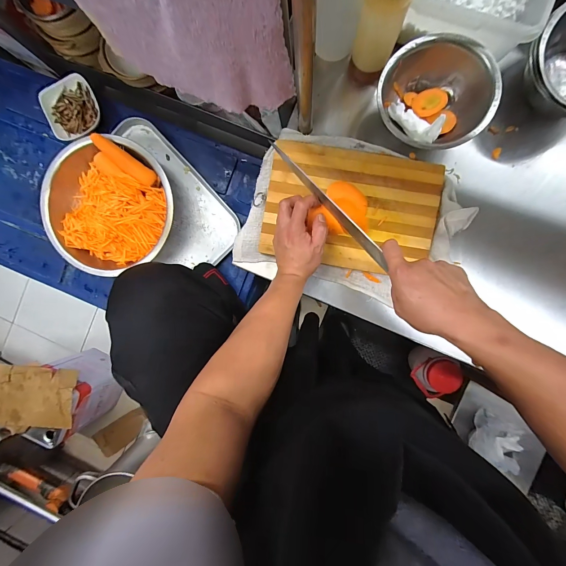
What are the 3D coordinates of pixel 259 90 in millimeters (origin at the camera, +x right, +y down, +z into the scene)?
(-35, -290, 430)

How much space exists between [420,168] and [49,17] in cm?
89.5

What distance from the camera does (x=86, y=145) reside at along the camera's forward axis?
75.2cm

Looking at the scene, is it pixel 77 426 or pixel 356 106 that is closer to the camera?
pixel 356 106

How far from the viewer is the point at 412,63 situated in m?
0.468

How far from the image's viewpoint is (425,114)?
1.594 ft

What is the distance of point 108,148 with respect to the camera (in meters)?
0.704

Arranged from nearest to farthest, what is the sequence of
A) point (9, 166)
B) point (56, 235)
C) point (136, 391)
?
1. point (136, 391)
2. point (56, 235)
3. point (9, 166)

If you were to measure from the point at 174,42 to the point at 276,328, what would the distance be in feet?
1.290

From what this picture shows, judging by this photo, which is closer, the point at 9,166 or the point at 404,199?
the point at 404,199

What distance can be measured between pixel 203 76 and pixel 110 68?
512mm

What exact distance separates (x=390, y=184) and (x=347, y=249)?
0.133 m

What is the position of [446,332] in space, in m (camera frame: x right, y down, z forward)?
(0.172, 0.052, 0.301)

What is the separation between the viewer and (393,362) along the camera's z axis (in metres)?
1.329

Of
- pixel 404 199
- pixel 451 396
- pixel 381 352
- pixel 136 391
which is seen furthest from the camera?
pixel 381 352

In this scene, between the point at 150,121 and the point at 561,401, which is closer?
the point at 561,401

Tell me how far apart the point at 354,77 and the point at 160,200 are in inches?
21.57

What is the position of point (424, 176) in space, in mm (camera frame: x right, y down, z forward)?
(245, -184, 495)

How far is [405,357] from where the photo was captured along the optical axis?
1.322 meters

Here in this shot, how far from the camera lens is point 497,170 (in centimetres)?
51.1

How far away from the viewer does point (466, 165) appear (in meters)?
0.509

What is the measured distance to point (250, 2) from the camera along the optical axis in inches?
12.00

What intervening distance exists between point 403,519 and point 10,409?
5.175 feet
